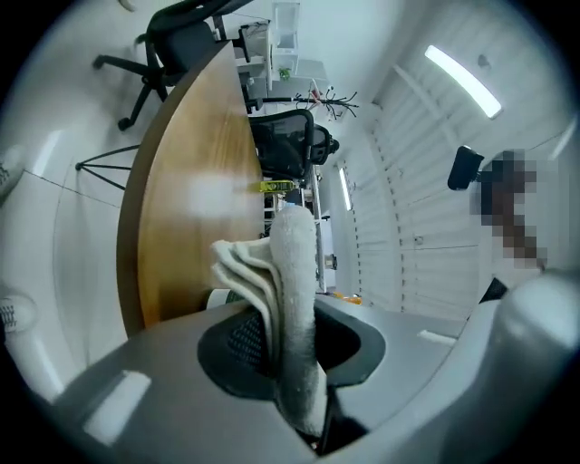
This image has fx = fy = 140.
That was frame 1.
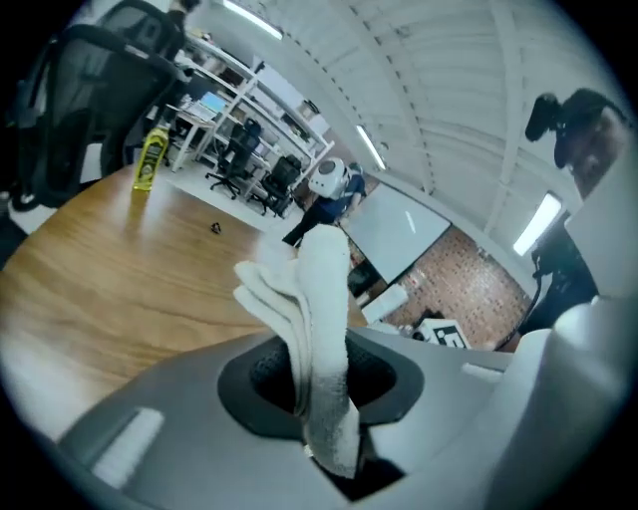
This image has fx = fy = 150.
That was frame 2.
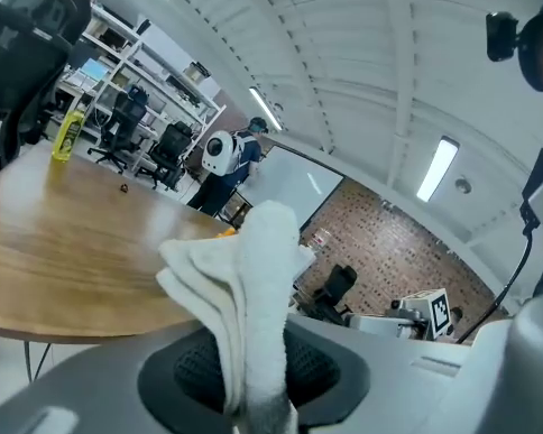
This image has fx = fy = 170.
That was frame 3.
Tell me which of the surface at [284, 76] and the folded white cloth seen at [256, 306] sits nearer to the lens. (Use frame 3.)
the folded white cloth seen at [256, 306]

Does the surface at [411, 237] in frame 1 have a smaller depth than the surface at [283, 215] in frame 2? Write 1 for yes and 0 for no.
1

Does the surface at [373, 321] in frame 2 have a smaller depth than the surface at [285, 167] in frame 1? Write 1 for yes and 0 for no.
0

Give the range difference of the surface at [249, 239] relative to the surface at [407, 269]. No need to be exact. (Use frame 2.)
roughly -3 feet

